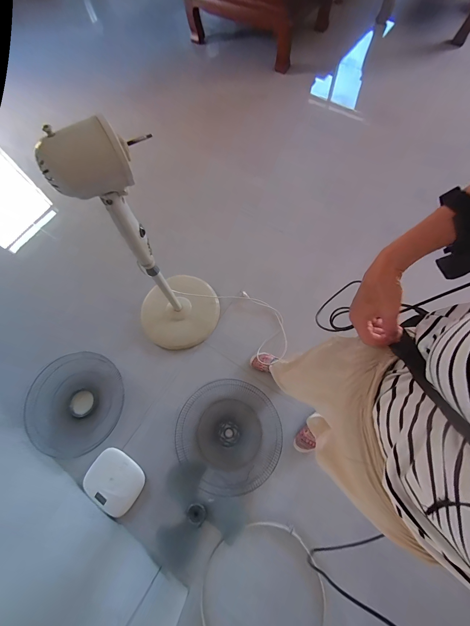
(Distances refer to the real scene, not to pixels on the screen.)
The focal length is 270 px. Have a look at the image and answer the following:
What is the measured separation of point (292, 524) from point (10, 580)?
35.08 inches

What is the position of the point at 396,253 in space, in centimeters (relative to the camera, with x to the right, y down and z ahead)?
(20.1, -7.5, 33.5)

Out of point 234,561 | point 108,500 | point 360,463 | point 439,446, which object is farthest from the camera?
point 108,500

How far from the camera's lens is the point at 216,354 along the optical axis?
1.291 m

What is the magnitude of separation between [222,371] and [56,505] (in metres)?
0.792

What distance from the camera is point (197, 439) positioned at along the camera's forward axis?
3.733 ft

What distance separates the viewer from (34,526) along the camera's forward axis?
89.7cm

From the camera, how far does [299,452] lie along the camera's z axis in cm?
111.3

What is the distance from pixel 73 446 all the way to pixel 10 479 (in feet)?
0.756

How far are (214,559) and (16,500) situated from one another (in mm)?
727

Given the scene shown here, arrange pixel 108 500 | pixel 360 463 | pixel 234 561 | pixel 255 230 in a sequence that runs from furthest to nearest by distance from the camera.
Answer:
pixel 255 230, pixel 108 500, pixel 234 561, pixel 360 463

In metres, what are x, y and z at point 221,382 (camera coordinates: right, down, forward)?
(-0.060, 0.312, 1.202)

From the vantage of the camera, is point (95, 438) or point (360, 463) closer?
point (360, 463)

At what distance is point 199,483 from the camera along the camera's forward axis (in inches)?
42.60

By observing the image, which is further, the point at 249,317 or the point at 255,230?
the point at 255,230

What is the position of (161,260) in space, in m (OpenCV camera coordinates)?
(-0.403, -0.290, 1.481)

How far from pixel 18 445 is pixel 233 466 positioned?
2.872ft

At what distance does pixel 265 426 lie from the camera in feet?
3.840

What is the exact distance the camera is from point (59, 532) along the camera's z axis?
0.938 meters

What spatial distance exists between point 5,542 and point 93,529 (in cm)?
28.2

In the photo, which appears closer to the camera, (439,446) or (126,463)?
(439,446)

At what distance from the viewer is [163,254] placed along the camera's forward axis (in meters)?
1.470

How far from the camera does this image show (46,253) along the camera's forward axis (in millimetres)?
1655
